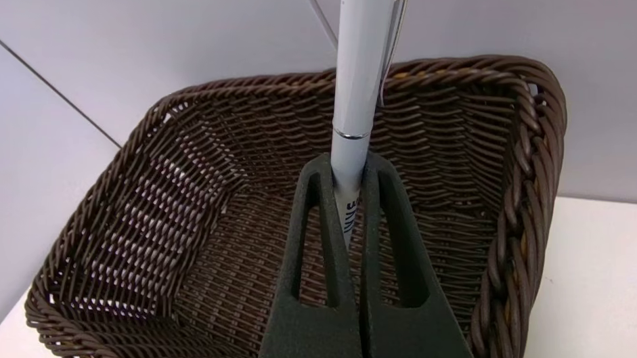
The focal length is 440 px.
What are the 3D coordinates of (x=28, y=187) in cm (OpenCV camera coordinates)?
(-33.1, 1.0, 48.9)

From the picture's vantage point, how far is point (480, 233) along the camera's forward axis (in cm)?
26.0

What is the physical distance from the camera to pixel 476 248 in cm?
25.6

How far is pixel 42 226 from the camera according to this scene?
50.5 centimetres

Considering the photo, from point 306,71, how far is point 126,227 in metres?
0.180

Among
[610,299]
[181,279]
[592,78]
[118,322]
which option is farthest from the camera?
[181,279]

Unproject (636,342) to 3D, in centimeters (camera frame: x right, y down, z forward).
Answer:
(14.5, 7.5, 20.2)

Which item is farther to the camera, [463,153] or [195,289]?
[195,289]

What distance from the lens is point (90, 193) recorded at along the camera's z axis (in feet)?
1.052

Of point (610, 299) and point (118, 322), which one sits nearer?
point (610, 299)

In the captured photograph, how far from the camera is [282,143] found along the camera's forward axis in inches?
12.51

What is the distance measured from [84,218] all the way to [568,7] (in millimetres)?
311

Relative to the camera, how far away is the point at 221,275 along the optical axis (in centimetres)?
33.7

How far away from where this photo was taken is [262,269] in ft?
1.058

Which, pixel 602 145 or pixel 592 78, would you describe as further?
pixel 602 145

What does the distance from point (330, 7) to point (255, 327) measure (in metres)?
0.206

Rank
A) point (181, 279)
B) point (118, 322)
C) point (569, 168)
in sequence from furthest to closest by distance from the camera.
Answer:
1. point (181, 279)
2. point (118, 322)
3. point (569, 168)

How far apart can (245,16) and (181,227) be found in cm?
18.0

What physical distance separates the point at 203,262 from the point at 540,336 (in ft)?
0.800

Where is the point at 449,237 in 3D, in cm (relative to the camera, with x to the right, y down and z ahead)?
(7.9, 3.6, 26.7)

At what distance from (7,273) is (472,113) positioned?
1.712 feet

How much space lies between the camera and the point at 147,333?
276 mm

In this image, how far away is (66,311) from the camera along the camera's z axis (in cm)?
27.0
